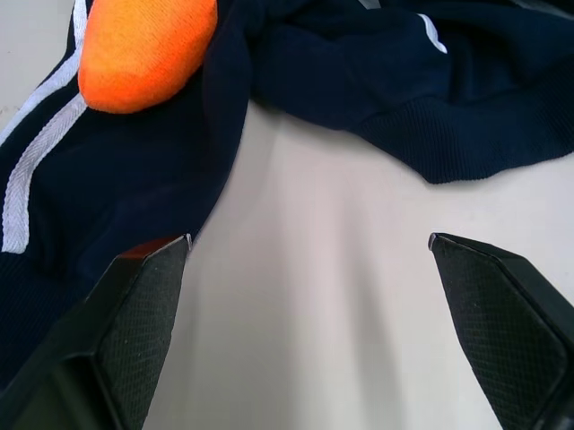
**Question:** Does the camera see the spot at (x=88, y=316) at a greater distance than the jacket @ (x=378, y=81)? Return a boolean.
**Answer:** false

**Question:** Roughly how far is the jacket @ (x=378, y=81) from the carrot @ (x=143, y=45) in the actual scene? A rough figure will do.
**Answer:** Around 0.12 metres.

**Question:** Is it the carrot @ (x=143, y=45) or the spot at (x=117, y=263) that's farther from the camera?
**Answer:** It's the carrot @ (x=143, y=45).

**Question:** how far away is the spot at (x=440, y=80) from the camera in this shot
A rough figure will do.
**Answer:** Roughly 0.18 metres from the viewpoint.

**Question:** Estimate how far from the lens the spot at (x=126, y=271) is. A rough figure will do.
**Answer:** Estimated at 0.07 metres.

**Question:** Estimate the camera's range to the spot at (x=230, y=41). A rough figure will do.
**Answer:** It's about 0.18 metres away.

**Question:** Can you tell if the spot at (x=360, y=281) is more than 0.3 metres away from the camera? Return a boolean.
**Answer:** false

